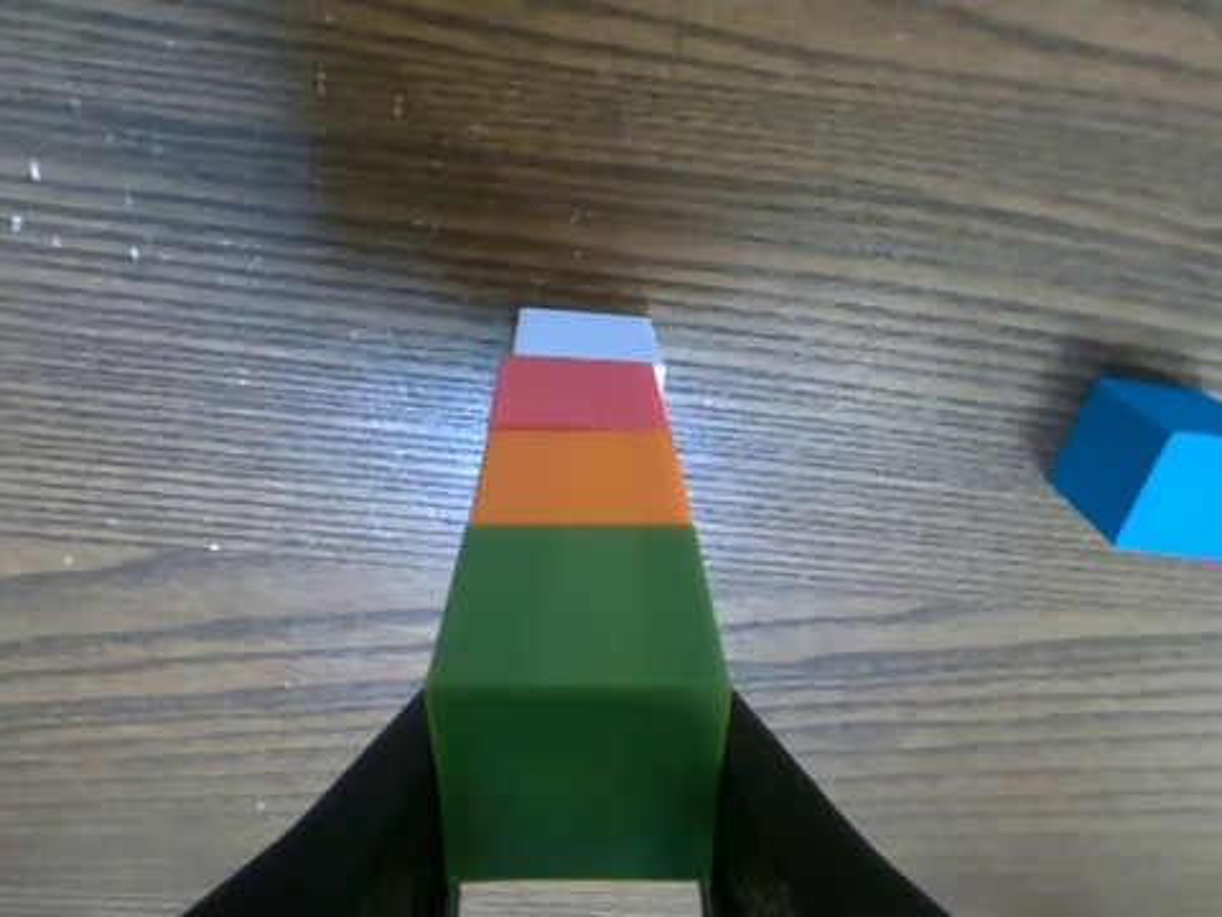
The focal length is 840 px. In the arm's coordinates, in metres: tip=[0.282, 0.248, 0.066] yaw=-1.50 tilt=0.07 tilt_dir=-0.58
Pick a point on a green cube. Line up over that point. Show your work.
Green cube: pixel (576, 683)
Where the gripper would land: (589, 723)
Offset right in the picture: about -0.003 m
Offset up in the picture: about 0.021 m
Picture right, in the arm's axes = (cos(yaw), sin(yaw)) = (cos(-1.50), sin(-1.50)) = (0.071, -0.997)
Picture up, in the arm's axes = (-sin(yaw), cos(yaw)) = (0.997, 0.071)
Move = offset right * picture right + offset up * picture up = -0.003 * (0.071, -0.997) + 0.021 * (0.997, 0.071) = (0.021, 0.004) m
New position = tip + move = (0.282, 0.248) + (0.021, 0.004) = (0.303, 0.252) m
Length of the move = sqrt(0.021^2 + 0.004^2) = 0.021 m
Already lined up (within 0.02 m)? 0.021 >= 0.02, so no
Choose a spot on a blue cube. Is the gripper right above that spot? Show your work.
Blue cube: pixel (1169, 467)
Where the gripper would land: (589, 723)
Offset right in the picture: about 0.109 m
Offset up in the picture: about 0.007 m
Picture right, in the arm's axes = (cos(yaw), sin(yaw)) = (cos(-1.50), sin(-1.50)) = (0.071, -0.997)
Picture up, in the arm's axes = (-sin(yaw), cos(yaw)) = (0.997, 0.071)
Move = offset right * picture right + offset up * picture up = 0.109 * (0.071, -0.997) + 0.007 * (0.997, 0.071) = (0.015, -0.108) m
New position = tip + move = (0.282, 0.248) + (0.015, -0.108) = (0.297, 0.140) m
Length of the move = sqrt(0.015^2 + (-0.108)^2) = 0.109 m
Lined up (within 0.02 m)? 0.109 >= 0.02, so no
